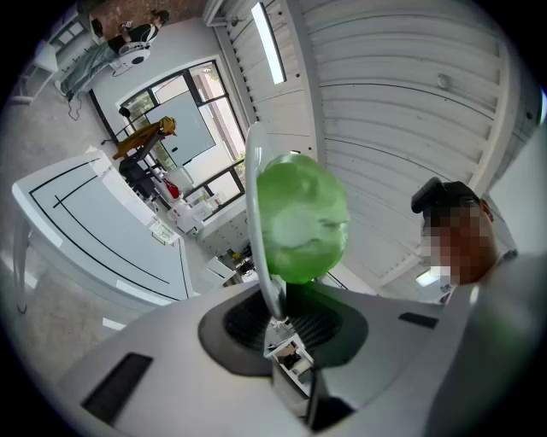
<question>From the camera, how far is point (188, 154)?
a) 1.08 m b) 2.04 m</question>
<answer>b)</answer>
<question>Distance, point (345, 185) to point (188, 154)?
a) 1.42 m b) 0.35 m c) 2.86 m d) 0.70 m</question>
<answer>c)</answer>
<question>Can you tell how far point (200, 216) is from the camera?
a) 1.87 m b) 2.71 m</question>
<answer>b)</answer>
<question>Does point (229, 164) lie beyond 7 m of the camera?
a) Yes b) No</question>
<answer>b)</answer>
